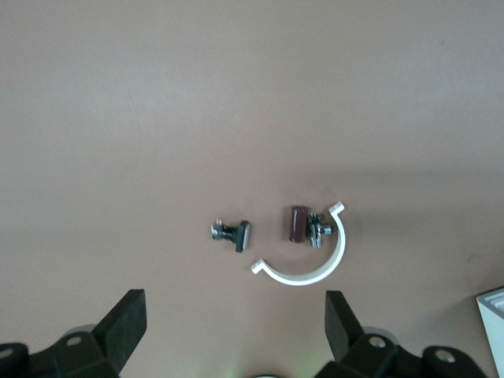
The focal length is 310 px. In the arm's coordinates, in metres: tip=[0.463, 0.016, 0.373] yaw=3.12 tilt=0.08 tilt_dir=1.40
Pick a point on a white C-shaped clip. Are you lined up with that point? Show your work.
White C-shaped clip: at (294, 279)
Spot straight below the gripper: (251, 192)
Offset right in the image ≈ 0.076 m
Offset up in the image ≈ -0.161 m
Image right, in the arm's axes = (cos(yaw), sin(yaw)) = (cos(3.12), sin(3.12)) = (-1.000, 0.022)
Image up, in the arm's axes = (-sin(yaw), cos(yaw)) = (-0.022, -1.000)
Move = offset right · image right + offset up · image up = 0.076 · (-1.000, 0.022) + (-0.161) · (-0.022, -1.000) = (-0.072, 0.163) m
Target = tip + move = (0.463, 0.016) + (-0.072, 0.163) = (0.391, 0.179) m
Distance to move = √((-0.072)² + 0.163²) = 0.178 m
Lined up (within 0.02 m)? 0.178 ≥ 0.02, so no
